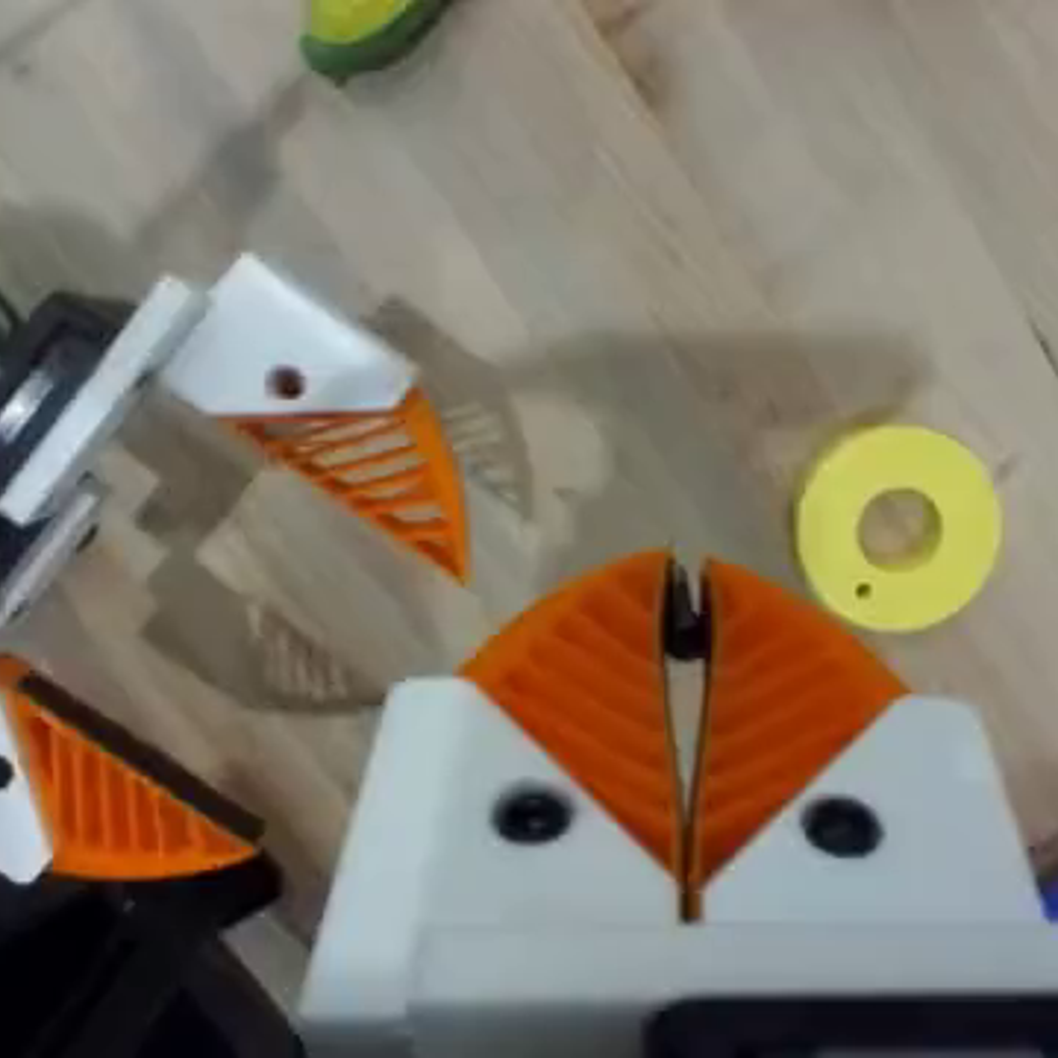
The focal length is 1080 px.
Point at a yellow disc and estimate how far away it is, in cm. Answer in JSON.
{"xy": [891, 598], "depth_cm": 46.6}
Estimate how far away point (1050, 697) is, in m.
0.497
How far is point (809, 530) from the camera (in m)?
0.457
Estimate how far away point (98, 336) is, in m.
0.266
